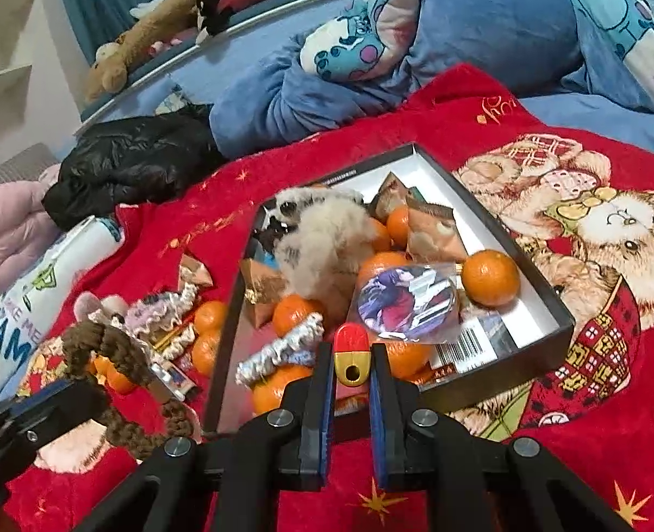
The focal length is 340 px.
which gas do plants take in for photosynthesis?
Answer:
carbon dioxide
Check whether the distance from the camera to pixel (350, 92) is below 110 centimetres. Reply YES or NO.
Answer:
YES
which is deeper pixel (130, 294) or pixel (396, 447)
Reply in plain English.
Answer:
For pixel (130, 294) versus pixel (396, 447), the deeper object is pixel (130, 294).
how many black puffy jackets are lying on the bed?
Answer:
There is one black puffy jacket.
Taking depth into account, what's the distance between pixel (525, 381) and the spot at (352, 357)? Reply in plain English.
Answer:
The estimated distance from the spot at (352, 357) to pixel (525, 381) is 11.1 centimetres.
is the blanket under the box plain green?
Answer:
no, it's red with bears
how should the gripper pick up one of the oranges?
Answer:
gently, so it doesn't get squashed
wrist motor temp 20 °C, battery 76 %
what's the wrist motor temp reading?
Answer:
The wrist motor is at 20 °C.
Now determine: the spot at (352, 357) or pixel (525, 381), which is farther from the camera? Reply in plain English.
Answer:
Checking the spot at (352, 357) against pixel (525, 381), the farther from the camera turns out to be pixel (525, 381).
